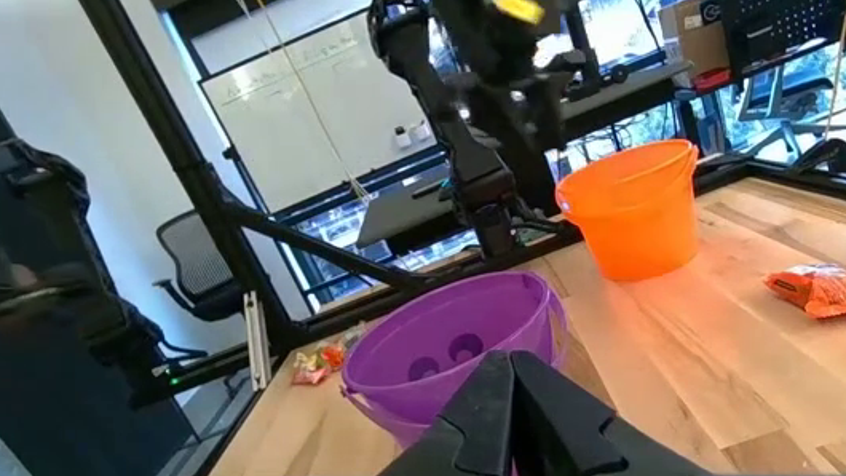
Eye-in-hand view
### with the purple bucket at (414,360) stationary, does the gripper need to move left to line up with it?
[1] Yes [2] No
1

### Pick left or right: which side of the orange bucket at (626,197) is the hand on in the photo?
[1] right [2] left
2

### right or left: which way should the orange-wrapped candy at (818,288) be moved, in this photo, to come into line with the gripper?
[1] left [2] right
1

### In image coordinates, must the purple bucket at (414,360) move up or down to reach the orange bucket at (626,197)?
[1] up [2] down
1

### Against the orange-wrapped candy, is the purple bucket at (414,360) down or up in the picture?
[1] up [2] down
2

